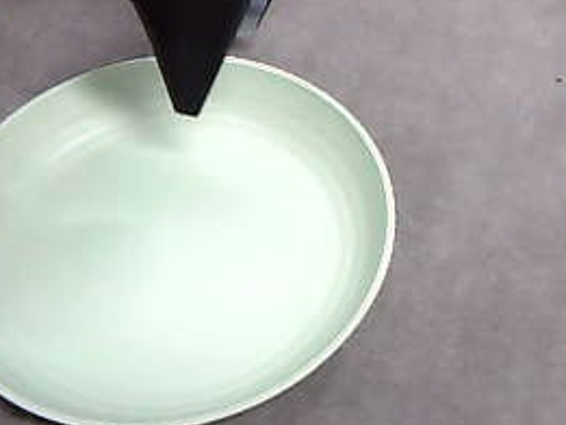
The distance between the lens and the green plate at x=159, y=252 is 46.9 centimeters.
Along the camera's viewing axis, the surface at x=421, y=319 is 43.5 centimeters out.
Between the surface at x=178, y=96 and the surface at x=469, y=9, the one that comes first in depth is the surface at x=178, y=96.
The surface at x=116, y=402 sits 42.6 centimeters from the camera.
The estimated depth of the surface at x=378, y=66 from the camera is 52.4 centimeters.
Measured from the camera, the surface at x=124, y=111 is 51.4 centimeters away.
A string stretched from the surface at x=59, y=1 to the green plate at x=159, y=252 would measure 17.9 centimeters.
